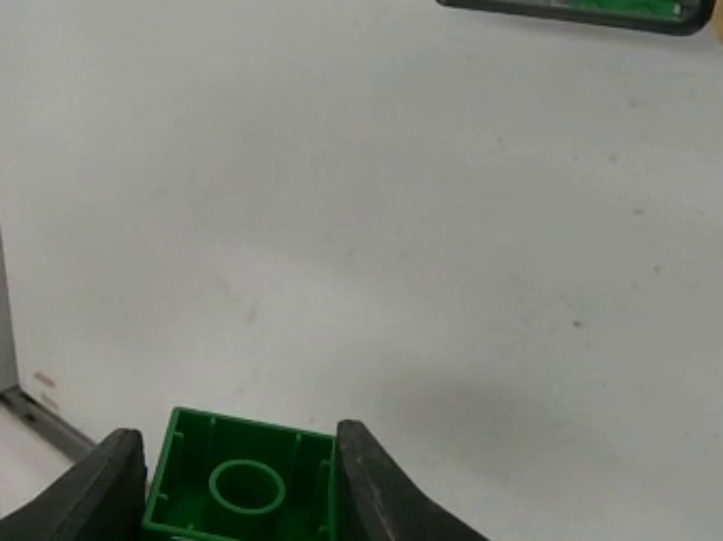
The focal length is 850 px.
What's the depth to the spot at pixel (165,337)?
50.7 cm
Is the spot at pixel (502,77) in front of the spot at pixel (376,222), as seen from the camera? Reply YES or NO.
YES
Could you estimate how far the spot at pixel (62,90) is from the camera?
51.6 cm
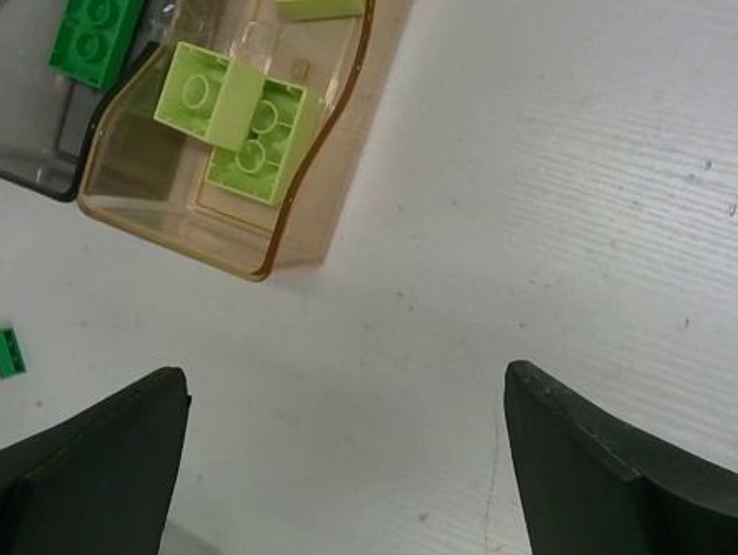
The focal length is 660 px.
What's the depth to the spot at pixel (472,347)?
26.5 cm
Could you estimate how far the spot at pixel (14,275) is from the camera?
32.4 cm
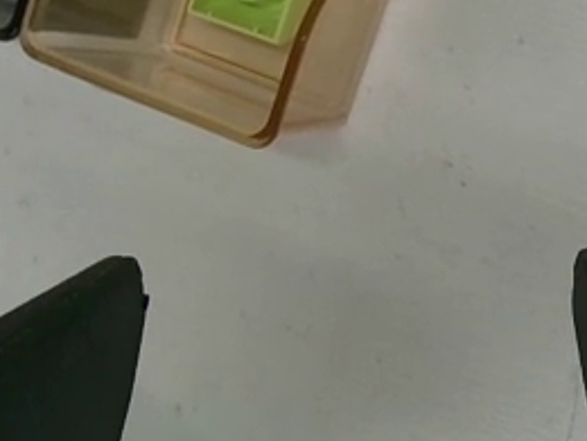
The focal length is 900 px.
What's the depth to the spot at pixel (32,433)?
10.9 cm
Could you estimate how far the spot at pixel (50,381) is from the camera?
11.4 cm
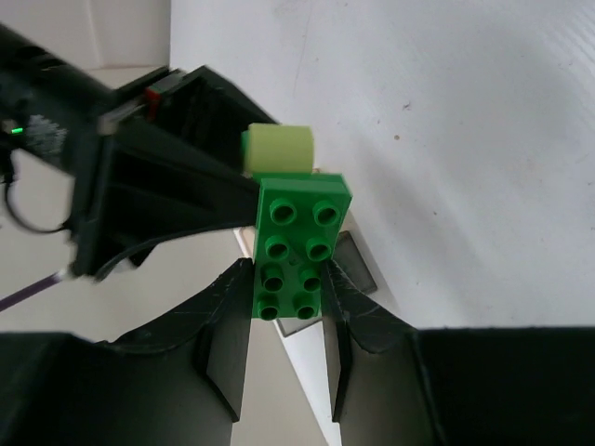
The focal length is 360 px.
What's the depth to the spot at pixel (331,237)?
14.1 cm
Could you estimate how far the spot at pixel (554,33) is from the camera?
18.9 cm
